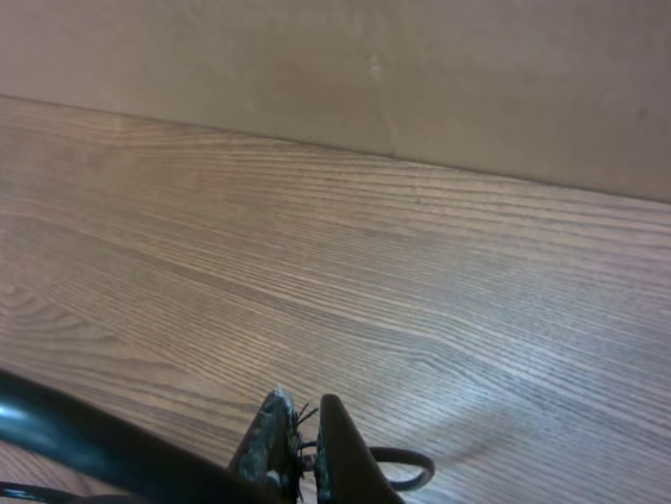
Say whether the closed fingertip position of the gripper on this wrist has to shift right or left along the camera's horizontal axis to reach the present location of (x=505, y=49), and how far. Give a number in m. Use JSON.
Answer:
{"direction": "right", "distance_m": 0.108}

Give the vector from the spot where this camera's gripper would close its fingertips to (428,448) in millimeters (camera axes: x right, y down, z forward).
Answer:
(73, 111, 243)

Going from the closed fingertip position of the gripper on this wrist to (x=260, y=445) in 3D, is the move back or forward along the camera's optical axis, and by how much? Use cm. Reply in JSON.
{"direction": "back", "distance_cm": 2.6}

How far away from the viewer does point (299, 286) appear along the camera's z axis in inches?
16.52

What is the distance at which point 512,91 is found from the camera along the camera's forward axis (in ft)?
1.011

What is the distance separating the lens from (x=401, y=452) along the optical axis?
34.1 centimetres

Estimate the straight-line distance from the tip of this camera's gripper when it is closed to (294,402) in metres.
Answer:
0.301

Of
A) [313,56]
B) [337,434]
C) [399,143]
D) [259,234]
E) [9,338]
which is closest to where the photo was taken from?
[337,434]

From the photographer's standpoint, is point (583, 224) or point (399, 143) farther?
point (399, 143)

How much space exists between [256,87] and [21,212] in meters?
0.398

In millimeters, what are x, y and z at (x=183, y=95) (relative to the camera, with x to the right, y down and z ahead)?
(-165, -169, 483)

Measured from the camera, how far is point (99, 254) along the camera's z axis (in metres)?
0.512

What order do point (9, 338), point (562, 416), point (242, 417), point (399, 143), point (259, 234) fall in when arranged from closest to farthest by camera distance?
point (562, 416) < point (242, 417) < point (399, 143) < point (259, 234) < point (9, 338)

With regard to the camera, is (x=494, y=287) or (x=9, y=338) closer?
(x=494, y=287)

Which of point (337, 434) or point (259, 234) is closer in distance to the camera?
point (337, 434)

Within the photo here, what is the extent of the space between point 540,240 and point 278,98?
259 mm

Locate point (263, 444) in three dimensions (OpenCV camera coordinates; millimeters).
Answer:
(-11, 30, 69)

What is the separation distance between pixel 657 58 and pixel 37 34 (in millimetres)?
565

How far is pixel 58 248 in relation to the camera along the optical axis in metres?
0.536

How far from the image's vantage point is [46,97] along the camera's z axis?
641 mm

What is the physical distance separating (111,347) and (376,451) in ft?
0.956

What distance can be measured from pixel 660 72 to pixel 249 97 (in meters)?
0.324

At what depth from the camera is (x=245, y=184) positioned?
0.484 m

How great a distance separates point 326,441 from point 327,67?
33.3 cm

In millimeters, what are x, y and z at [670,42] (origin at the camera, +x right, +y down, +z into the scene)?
(171, -107, 238)

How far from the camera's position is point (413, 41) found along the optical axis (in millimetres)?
299

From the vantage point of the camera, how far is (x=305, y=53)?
13.72 inches
